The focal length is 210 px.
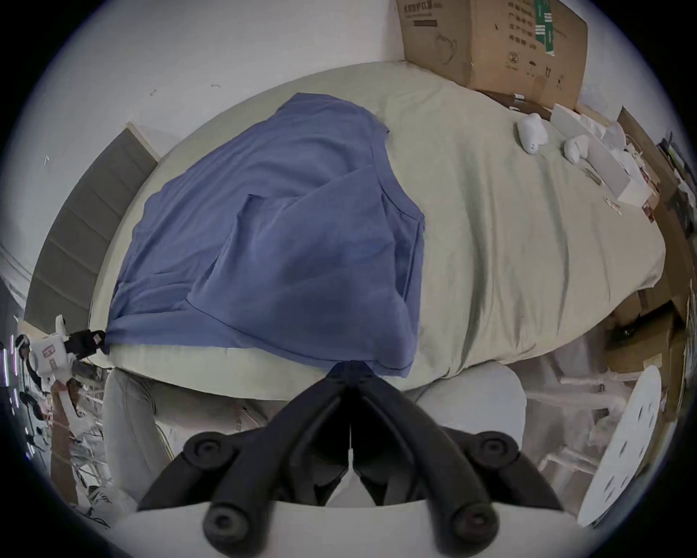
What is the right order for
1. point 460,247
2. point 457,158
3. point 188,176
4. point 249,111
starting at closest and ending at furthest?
1. point 460,247
2. point 457,158
3. point 188,176
4. point 249,111

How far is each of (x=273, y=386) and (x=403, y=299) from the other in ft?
0.44

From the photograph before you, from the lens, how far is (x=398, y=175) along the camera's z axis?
8.37 inches

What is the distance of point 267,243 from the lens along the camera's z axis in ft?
0.66

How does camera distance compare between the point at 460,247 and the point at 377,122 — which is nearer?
the point at 460,247

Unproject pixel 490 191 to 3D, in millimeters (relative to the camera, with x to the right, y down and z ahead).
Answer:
(159, -98, 181)

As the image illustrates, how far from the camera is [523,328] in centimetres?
12.8

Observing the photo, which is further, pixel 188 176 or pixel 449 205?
pixel 188 176

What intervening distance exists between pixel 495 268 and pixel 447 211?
0.07 m

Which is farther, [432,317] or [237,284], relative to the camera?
[237,284]

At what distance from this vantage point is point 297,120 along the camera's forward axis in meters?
0.34

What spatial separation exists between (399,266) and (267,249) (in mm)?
131

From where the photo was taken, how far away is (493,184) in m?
0.18

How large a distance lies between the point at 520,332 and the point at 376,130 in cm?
30.6

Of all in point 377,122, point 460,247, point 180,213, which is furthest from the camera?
point 180,213

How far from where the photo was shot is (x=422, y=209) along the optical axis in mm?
188

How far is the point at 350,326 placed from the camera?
16.1 cm

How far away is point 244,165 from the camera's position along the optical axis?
11.86 inches

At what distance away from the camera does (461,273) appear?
0.15m

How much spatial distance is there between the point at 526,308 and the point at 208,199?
454 millimetres

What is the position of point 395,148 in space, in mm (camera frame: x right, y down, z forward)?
(62, -175, 236)

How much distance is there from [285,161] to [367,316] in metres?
0.26

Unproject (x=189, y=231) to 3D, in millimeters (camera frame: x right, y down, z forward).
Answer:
(-257, -77, 264)
